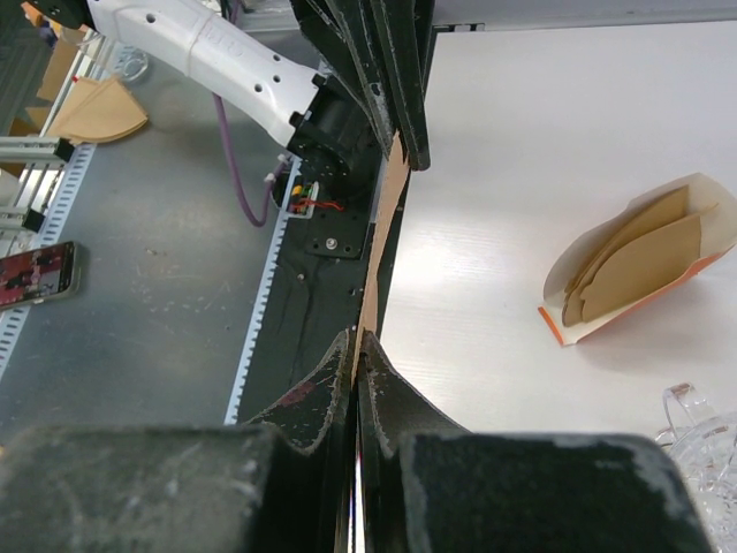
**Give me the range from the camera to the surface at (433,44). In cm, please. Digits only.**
61.0

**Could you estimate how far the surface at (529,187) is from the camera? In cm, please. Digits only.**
51.1

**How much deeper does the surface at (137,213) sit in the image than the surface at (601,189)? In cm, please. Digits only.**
13.9

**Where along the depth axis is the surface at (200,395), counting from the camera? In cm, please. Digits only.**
51.8

